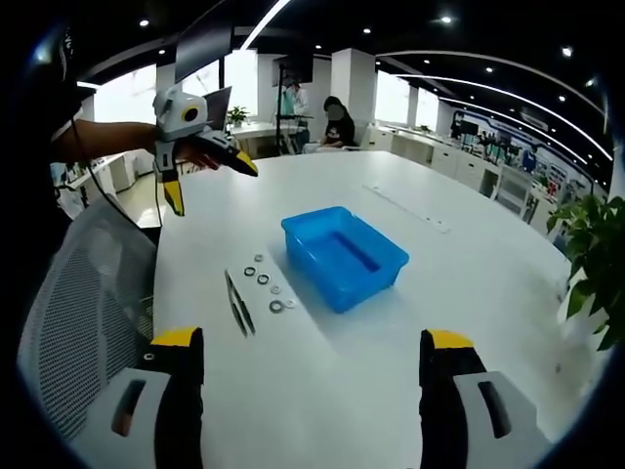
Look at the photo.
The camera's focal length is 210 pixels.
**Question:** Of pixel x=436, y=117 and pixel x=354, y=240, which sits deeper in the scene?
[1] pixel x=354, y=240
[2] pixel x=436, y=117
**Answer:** [2] pixel x=436, y=117

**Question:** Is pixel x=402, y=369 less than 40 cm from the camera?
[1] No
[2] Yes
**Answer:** [2] Yes

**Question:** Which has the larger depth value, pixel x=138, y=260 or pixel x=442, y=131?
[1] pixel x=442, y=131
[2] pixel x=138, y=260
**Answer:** [1] pixel x=442, y=131

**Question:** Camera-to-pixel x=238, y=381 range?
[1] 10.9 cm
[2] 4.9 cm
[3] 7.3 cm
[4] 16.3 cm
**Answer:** [4] 16.3 cm

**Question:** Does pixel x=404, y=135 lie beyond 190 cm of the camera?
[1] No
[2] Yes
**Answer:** [2] Yes

